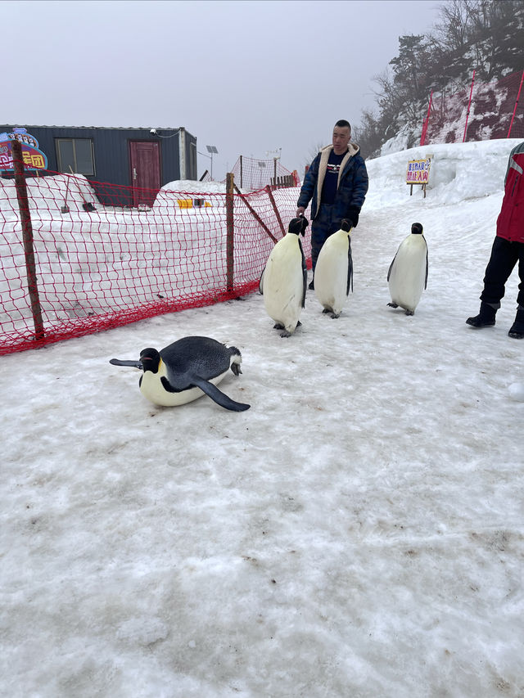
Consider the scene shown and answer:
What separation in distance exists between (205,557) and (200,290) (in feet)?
13.1

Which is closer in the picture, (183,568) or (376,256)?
(183,568)

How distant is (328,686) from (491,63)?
1196 inches

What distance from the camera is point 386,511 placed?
5.50ft

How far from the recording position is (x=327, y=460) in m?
1.99

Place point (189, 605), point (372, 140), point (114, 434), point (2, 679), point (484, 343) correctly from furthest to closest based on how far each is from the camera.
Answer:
point (372, 140) > point (484, 343) > point (114, 434) > point (189, 605) > point (2, 679)

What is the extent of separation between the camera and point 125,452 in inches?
79.9

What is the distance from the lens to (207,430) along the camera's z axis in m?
2.24

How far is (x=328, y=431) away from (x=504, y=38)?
1202 inches

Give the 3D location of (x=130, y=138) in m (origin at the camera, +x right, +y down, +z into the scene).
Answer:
(-5.73, -9.17, 18.78)

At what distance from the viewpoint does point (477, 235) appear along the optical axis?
27.8 feet

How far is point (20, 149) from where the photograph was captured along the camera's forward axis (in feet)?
10.2

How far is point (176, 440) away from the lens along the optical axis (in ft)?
7.00

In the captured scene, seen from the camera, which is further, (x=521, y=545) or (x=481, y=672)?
(x=521, y=545)

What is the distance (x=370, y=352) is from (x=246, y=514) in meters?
2.06

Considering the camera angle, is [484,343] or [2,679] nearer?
[2,679]

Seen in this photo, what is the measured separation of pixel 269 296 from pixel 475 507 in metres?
2.35

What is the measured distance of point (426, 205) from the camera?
39.5 feet

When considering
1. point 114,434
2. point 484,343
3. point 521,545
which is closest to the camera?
point 521,545

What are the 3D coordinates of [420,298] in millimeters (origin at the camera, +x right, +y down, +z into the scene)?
(1722, -552, 4684)

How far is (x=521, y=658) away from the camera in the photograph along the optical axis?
115 centimetres

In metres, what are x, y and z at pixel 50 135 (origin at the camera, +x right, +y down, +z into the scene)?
(-9.13, -9.22, 18.59)

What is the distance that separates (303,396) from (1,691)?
189cm
